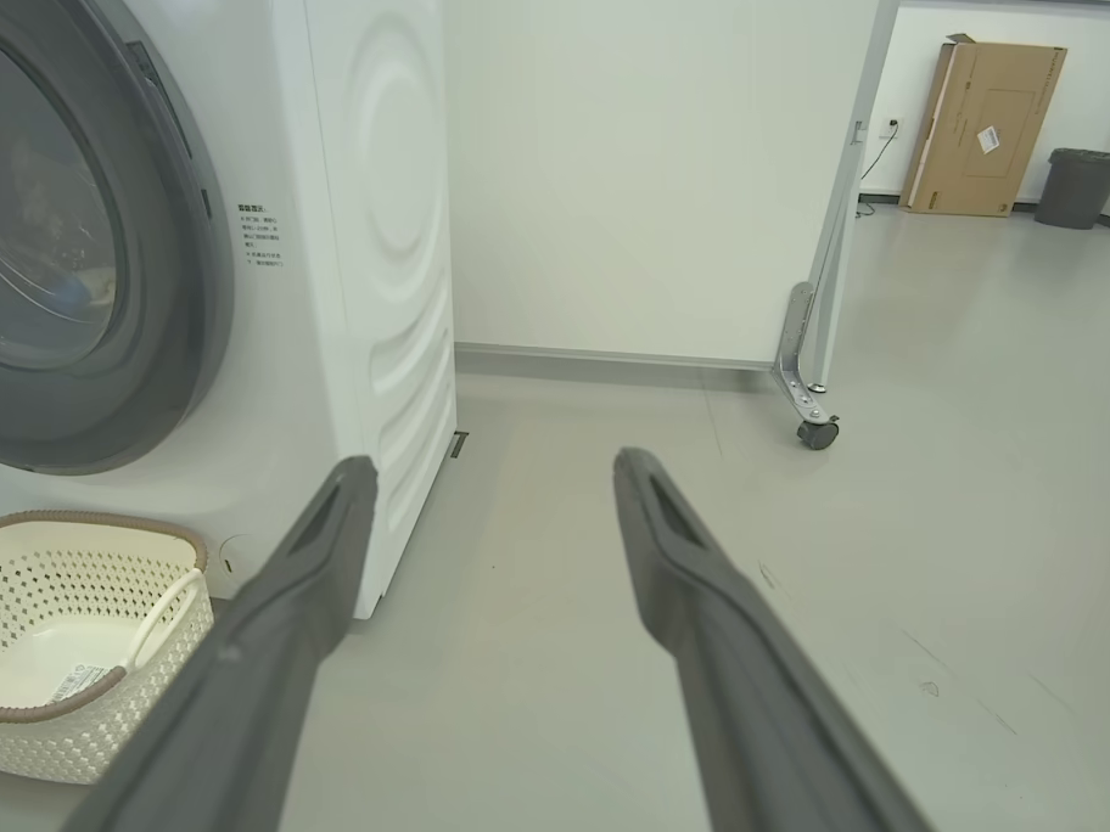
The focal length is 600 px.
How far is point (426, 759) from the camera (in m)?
0.551
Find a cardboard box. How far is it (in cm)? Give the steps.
Position in the image: (993, 82)
Opposite edges: (925, 112), (1035, 143)
Size in pixels = √((1035 - 925)² + (143 - 112)²) = 114 px
Actual size ≈ 54.5 cm
Depth = focal length · actual size / size in pixels = 600 · 54.5 / 114 = 286.8 cm
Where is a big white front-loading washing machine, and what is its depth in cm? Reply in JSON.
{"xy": [117, 228], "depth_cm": 47.2}
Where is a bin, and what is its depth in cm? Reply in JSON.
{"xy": [1086, 170], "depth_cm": 262.3}
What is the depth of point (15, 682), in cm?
61.9
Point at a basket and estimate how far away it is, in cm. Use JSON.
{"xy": [20, 663], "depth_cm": 64.1}
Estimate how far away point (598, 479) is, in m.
0.939
